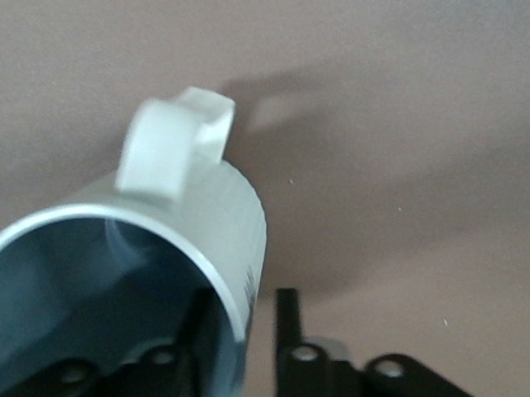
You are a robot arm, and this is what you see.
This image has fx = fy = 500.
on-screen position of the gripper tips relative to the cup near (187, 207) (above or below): below
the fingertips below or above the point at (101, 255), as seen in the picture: below
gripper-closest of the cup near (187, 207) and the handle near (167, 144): the cup
